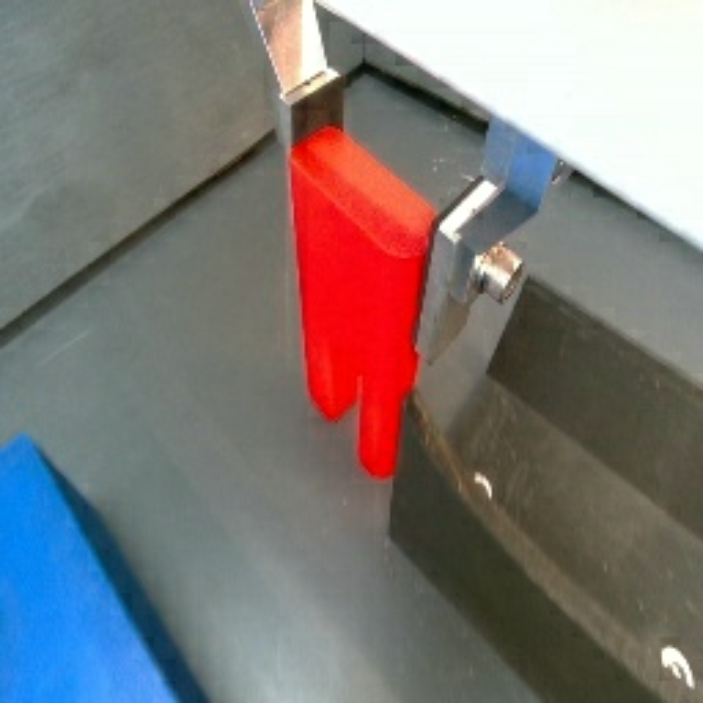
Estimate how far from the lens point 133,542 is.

~7.2 in.

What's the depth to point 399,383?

~6.2 in.

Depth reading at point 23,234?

~9.3 in.

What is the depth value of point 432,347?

~5.5 in.

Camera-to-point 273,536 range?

~7.1 in.

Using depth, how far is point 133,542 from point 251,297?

~4.4 in.

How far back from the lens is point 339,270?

~5.8 in.

